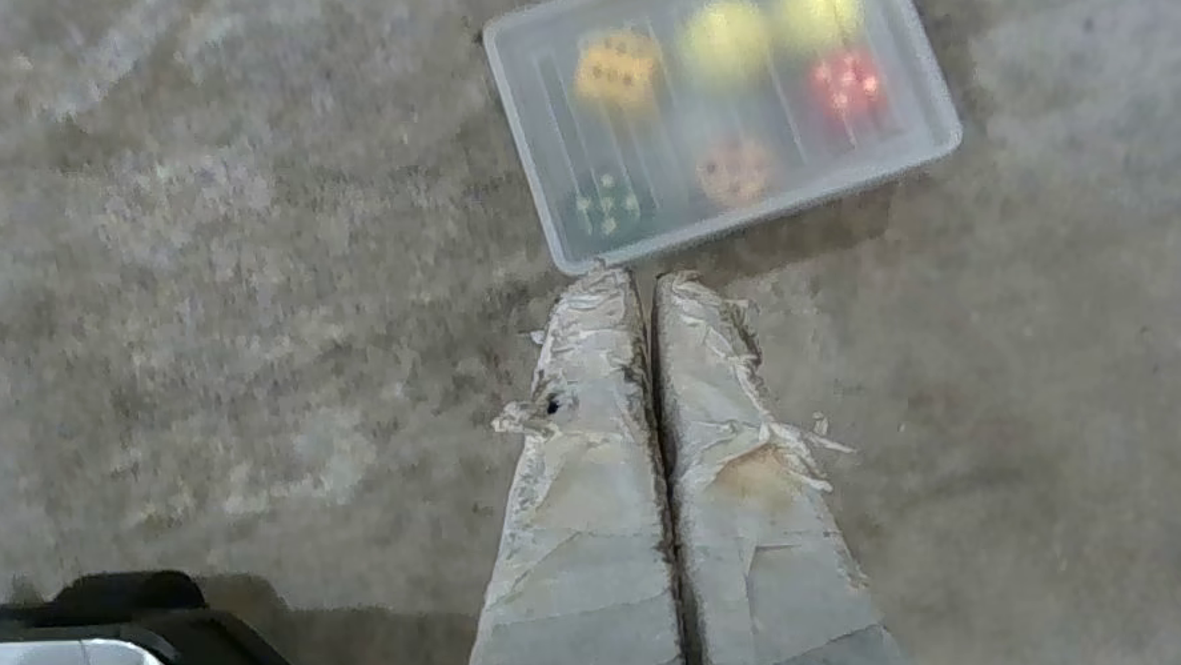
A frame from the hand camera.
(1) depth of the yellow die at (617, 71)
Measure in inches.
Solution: 23.6
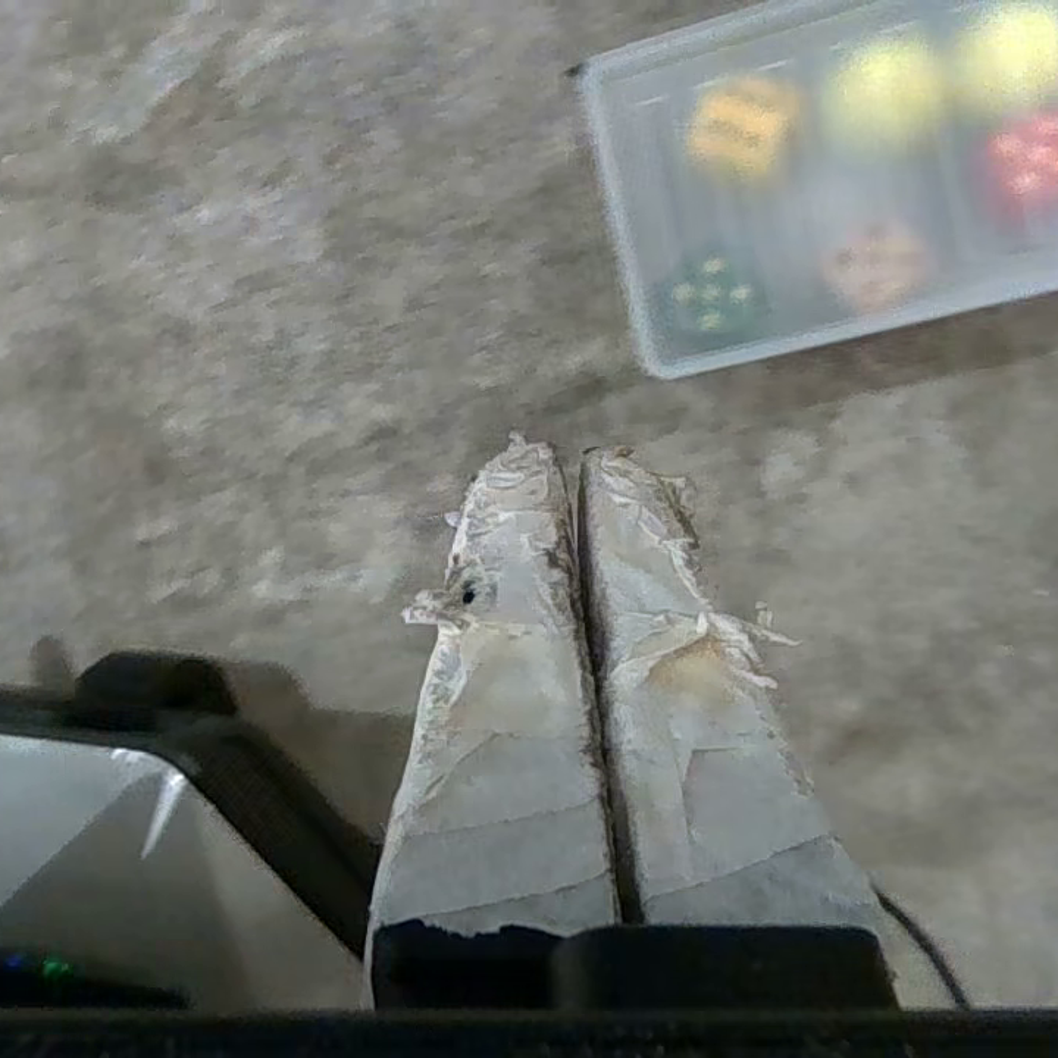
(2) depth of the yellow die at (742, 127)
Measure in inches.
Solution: 21.2
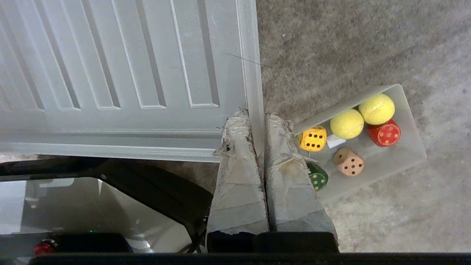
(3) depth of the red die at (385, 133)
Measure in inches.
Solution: 19.8
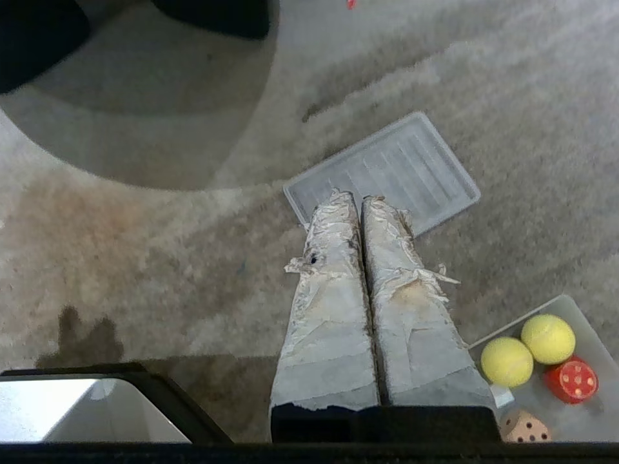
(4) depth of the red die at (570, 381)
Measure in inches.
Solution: 21.7
